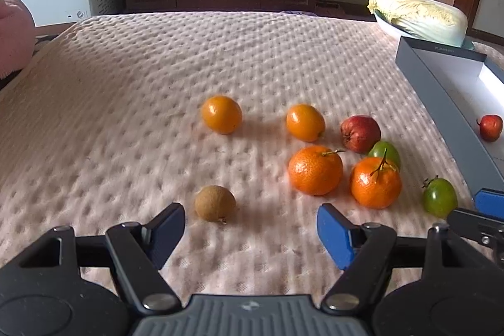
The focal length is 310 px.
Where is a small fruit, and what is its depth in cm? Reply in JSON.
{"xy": [306, 125], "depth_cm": 26.0}
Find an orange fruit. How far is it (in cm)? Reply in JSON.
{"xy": [315, 168], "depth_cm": 21.2}
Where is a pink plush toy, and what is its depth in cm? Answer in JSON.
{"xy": [2, 27], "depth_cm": 28.2}
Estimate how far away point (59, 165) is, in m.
0.231
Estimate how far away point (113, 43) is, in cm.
42.4
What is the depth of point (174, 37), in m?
0.439
